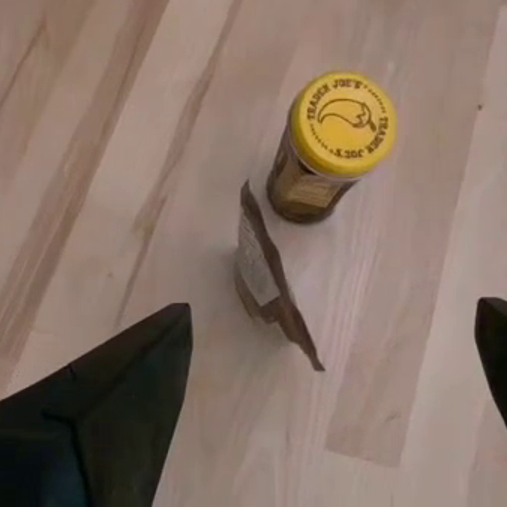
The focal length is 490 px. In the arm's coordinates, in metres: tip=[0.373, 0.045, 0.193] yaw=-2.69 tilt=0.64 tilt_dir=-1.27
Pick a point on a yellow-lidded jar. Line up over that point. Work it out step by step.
Yellow-lidded jar: pixel (339, 135)
Where the gripper would land: (264, 354)
Offset right in the image ≈ 0.023 m
Offset up in the image ≈ 0.092 m
Image right, in the arm's axes = (cos(yaw), sin(yaw)) = (cos(-2.69), sin(-2.69)) = (-0.900, -0.436)
Image up, in the arm's axes = (-sin(yaw), cos(yaw)) = (0.436, -0.900)
Move = offset right × image right + offset up × image up = 0.023 × (-0.900, -0.436) + 0.092 × (0.436, -0.900) = (0.019, -0.093) m
New position = tip + move = (0.373, 0.045) + (0.019, -0.093) = (0.392, -0.048) m
Distance to move = √(0.019² + (-0.093)²) = 0.095 m
Lined up before moving (within 0.02 m)? 0.095 ≥ 0.02, so no
